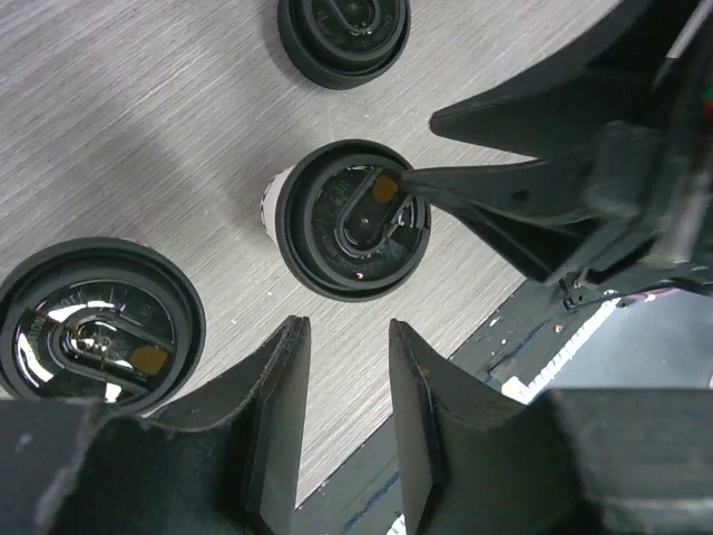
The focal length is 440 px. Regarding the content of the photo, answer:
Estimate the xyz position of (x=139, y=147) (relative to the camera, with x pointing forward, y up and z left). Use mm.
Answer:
(287, 81, 144)

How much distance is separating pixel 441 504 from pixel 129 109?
0.30 m

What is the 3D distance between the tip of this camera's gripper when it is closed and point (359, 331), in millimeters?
238

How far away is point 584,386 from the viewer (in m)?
0.56

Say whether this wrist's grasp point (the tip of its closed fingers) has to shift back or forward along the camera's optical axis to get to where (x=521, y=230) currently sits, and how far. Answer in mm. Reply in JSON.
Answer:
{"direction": "forward", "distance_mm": 27}

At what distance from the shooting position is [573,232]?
0.14 meters

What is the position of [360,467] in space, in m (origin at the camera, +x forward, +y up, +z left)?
(0.413, -0.187, -0.003)

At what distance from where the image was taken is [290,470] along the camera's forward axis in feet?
0.34

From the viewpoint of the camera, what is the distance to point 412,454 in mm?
88

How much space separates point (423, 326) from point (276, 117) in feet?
0.74

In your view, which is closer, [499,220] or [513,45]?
[499,220]

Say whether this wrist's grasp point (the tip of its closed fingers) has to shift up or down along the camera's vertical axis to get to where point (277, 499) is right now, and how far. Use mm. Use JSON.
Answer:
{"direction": "down", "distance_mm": 27}

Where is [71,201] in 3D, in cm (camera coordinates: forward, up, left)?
(27.7, 4.4, 18.3)

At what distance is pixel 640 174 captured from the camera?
9.8cm

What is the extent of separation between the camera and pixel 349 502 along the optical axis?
0.41m

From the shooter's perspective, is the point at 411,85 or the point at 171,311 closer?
the point at 171,311

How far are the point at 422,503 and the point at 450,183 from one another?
0.13 m

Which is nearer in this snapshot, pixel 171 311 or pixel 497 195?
pixel 497 195

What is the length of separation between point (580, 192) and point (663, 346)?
2.012 ft

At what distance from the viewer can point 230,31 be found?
29.6cm

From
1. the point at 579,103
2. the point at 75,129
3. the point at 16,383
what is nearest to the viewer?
the point at 579,103

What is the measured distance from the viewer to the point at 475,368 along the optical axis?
1.479ft

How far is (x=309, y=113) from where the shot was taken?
1.080 ft

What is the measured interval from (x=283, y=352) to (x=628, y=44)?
12.9 centimetres

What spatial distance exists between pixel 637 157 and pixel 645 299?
1.780 feet

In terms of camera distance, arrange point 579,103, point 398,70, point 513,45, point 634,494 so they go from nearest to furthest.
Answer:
point 634,494 < point 579,103 < point 398,70 < point 513,45

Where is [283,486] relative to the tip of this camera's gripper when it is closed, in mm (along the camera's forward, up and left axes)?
(-57, -28, 12)
